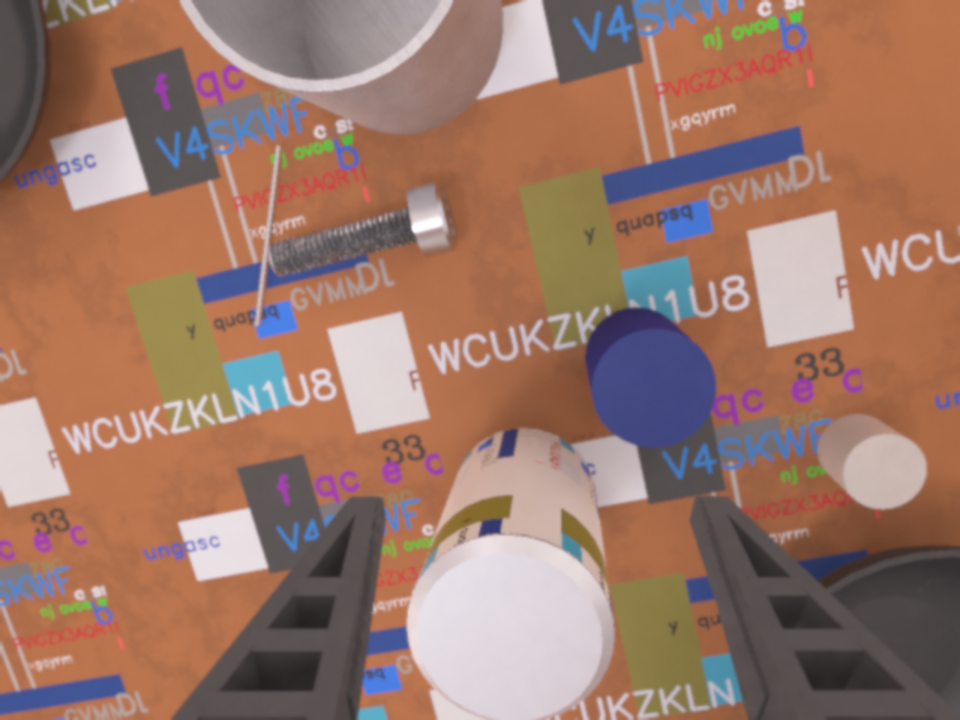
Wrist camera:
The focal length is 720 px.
Give the straight-line distance between the bolt at x=374, y=234 and the tool tip.
Around 0.208 m
left or right of the gripper, the driver bit at x=269, y=234?
Left
The cylinder at x=648, y=378 — how far ahead of the fingertips along the approach axis?
Around 0.128 m
how far is the can at x=515, y=584 in front of gripper along the direction its pointing
Around 0.058 m
